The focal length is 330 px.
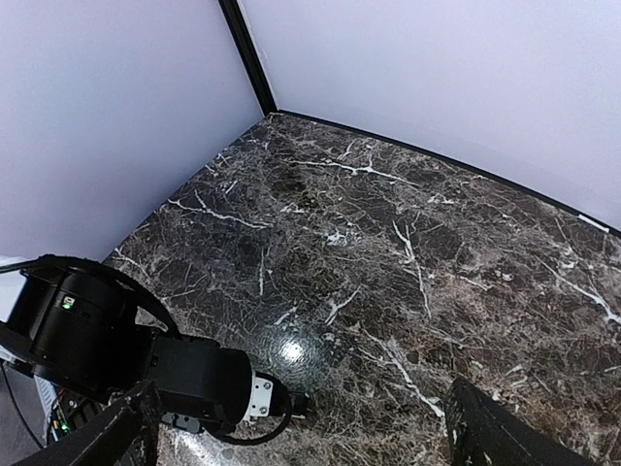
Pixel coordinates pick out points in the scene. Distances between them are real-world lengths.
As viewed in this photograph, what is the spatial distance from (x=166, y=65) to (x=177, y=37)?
69 mm

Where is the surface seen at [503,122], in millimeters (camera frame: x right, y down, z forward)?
(322, -177, 445)

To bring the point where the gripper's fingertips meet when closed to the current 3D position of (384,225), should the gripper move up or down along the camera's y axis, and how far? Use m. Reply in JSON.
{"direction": "up", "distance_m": 0.064}

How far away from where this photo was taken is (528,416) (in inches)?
10.96

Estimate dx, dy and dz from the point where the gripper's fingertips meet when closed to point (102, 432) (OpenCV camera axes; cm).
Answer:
(-4.9, -0.4, -3.3)

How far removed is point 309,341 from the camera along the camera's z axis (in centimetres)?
41.8

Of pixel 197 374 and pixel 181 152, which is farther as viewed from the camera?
pixel 181 152

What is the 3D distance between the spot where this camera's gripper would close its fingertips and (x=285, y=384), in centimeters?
32.5

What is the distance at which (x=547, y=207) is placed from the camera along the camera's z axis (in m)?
0.436

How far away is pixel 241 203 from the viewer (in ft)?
2.041

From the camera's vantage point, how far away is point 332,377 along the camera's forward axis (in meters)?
0.380

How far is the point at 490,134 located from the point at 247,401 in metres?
0.524

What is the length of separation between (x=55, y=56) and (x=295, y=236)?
561 millimetres

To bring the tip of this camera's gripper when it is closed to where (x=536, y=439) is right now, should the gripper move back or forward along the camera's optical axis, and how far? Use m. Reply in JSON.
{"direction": "back", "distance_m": 0.040}

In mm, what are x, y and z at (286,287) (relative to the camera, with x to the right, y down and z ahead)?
(-21, 79, 479)

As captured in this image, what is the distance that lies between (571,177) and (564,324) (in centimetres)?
24.1

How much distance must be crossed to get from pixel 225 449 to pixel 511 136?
616 mm

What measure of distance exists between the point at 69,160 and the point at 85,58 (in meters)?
0.203

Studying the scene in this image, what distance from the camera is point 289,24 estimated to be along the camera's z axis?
23.65 inches

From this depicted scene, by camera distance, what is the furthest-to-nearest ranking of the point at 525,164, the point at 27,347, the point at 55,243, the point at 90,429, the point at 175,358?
1. the point at 55,243
2. the point at 525,164
3. the point at 175,358
4. the point at 27,347
5. the point at 90,429

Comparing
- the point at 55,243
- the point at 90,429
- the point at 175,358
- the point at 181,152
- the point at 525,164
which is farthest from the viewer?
the point at 181,152

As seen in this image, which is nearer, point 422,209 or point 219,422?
point 219,422

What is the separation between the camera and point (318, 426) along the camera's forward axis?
1.131 feet

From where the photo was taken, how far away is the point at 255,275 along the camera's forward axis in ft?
1.665

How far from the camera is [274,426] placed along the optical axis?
13.99 inches

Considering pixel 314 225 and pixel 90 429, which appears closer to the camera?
pixel 90 429

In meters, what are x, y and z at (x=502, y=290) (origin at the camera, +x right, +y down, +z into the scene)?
(0.267, 0.076, 0.384)
